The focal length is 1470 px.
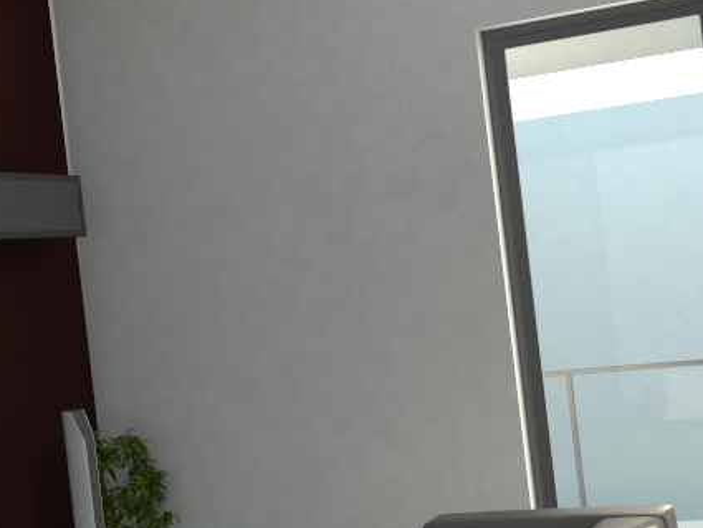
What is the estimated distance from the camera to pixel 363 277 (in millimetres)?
7090

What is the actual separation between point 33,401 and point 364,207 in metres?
1.87

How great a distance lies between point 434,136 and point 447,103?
0.54 feet

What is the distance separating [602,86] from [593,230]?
0.65m

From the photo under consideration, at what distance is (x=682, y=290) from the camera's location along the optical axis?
6.68m

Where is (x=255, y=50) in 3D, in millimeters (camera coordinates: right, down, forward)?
(-476, -1054, 7248)

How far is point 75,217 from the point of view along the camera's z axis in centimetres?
707

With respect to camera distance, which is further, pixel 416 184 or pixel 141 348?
pixel 141 348

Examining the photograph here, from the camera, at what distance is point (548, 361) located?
272 inches

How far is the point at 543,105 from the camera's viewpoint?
687 cm

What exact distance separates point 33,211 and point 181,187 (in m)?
0.93

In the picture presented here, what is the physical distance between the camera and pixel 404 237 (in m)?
7.01

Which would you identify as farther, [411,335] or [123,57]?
[123,57]

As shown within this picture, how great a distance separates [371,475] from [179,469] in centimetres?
104

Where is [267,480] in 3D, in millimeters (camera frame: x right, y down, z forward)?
(-422, 1082, 7299)

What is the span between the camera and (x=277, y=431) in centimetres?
727

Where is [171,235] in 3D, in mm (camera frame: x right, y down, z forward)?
(-921, -144, 7442)

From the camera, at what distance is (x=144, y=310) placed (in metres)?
7.51

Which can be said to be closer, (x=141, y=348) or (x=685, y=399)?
(x=685, y=399)

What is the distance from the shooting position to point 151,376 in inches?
295

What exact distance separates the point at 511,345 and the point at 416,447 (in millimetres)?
684
